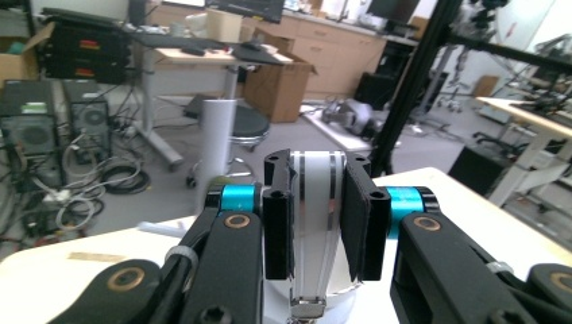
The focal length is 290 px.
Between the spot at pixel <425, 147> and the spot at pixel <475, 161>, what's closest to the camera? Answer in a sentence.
The spot at pixel <475, 161> is in front.
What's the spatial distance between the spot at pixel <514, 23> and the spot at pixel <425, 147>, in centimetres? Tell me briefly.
About 304cm apart.
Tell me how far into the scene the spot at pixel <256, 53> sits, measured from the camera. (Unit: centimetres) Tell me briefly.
Maybe 160cm.
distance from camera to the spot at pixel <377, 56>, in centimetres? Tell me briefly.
356cm or so.
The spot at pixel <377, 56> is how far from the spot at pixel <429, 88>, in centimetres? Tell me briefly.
Best guess: 86cm.
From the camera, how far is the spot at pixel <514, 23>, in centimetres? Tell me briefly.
Around 426cm.
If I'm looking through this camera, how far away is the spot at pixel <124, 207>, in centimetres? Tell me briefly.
131cm.
